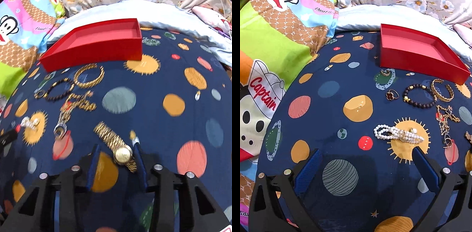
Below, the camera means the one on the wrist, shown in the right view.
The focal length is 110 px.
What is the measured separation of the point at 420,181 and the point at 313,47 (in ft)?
1.34

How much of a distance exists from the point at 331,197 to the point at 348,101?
146 millimetres

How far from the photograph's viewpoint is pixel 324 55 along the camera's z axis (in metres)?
0.27

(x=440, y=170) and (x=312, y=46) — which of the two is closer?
(x=440, y=170)

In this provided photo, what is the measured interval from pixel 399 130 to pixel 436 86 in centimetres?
14.8

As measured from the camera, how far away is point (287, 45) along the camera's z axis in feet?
0.63

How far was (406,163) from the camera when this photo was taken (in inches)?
4.92

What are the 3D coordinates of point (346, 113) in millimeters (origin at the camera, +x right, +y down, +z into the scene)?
(-14, -3, 166)

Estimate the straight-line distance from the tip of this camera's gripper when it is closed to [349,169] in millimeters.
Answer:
39

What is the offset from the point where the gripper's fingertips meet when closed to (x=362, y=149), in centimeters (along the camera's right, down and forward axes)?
(-0.3, 0.9, 1.0)

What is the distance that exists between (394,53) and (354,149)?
185 mm

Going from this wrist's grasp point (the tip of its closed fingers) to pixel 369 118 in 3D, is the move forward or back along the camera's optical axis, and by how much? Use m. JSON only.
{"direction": "forward", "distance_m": 0.030}

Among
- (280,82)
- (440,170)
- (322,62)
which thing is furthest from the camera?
(322,62)

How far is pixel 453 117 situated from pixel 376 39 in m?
0.32

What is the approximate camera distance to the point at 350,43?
29.2cm

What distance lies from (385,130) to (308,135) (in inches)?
4.48

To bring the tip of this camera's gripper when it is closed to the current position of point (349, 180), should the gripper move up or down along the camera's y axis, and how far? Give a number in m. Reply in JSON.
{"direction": "down", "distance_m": 0.046}

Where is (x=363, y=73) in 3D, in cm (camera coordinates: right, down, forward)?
(1.4, -8.5, 20.9)

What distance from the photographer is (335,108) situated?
0.17 m

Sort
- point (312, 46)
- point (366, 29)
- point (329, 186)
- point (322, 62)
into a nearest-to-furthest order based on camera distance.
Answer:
1. point (329, 186)
2. point (322, 62)
3. point (312, 46)
4. point (366, 29)

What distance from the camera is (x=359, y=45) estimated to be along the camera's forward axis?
0.918ft

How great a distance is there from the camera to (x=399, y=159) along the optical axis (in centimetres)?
12.9

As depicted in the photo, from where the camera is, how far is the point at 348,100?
0.18 metres

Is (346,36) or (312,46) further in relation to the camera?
(346,36)

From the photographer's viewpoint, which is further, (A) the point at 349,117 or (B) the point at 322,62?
(B) the point at 322,62

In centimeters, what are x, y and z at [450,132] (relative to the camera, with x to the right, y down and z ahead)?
(16.4, 2.9, 13.7)

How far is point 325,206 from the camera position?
0.10 m
